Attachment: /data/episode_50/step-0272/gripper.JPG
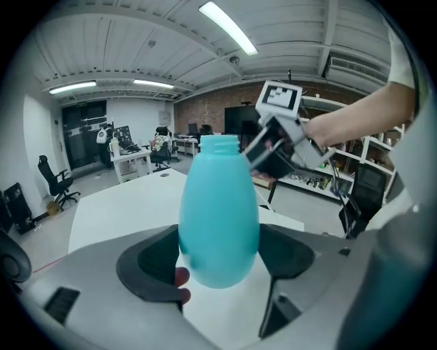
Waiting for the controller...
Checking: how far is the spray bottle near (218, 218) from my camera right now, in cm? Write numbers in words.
six centimetres
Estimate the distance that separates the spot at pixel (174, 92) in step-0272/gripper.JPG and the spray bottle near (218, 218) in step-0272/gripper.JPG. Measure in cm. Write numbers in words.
five hundred twenty-one centimetres
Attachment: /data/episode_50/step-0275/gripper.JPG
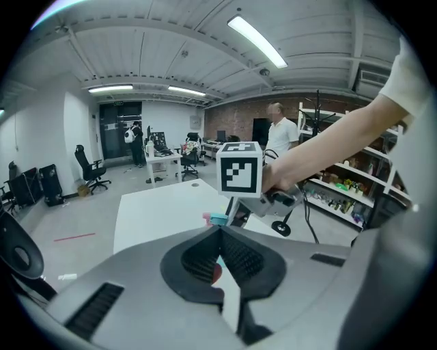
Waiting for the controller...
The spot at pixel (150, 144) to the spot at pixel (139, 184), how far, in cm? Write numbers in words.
one hundred forty-one centimetres
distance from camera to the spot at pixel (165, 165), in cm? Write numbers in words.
two hundred sixty-six centimetres
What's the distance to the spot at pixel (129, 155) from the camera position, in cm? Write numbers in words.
three hundred eighty-three centimetres
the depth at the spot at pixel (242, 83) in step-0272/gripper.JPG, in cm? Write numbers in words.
two hundred forty-four centimetres
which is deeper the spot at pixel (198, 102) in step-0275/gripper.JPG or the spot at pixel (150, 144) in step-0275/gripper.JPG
the spot at pixel (198, 102) in step-0275/gripper.JPG
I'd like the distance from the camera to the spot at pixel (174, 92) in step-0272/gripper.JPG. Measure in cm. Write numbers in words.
three hundred forty-seven centimetres
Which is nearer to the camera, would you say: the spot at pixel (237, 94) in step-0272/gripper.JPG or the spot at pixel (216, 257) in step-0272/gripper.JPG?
the spot at pixel (216, 257) in step-0272/gripper.JPG
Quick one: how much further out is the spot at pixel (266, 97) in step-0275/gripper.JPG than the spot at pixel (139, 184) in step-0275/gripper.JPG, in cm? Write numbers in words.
forty centimetres
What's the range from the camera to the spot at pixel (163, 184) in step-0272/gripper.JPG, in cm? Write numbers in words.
fifty centimetres
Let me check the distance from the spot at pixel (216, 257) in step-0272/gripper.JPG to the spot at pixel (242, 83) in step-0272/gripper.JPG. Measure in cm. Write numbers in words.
three hundred seventy-three centimetres
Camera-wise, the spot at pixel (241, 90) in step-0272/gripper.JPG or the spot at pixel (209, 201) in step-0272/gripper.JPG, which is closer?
the spot at pixel (209, 201) in step-0272/gripper.JPG
